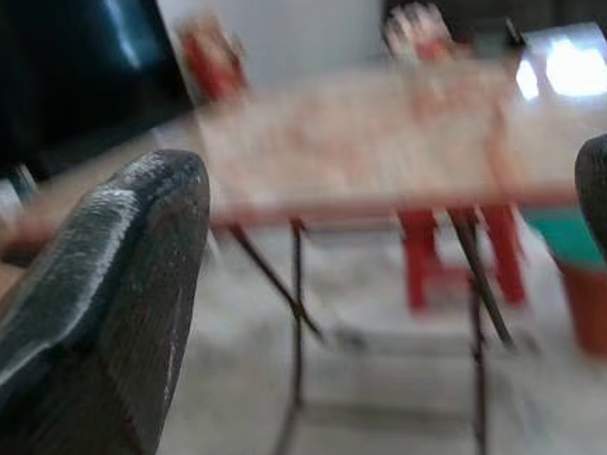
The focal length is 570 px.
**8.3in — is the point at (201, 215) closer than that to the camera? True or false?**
true

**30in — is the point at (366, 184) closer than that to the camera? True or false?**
true

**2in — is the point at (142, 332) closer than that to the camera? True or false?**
false

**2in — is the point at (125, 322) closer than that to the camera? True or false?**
false

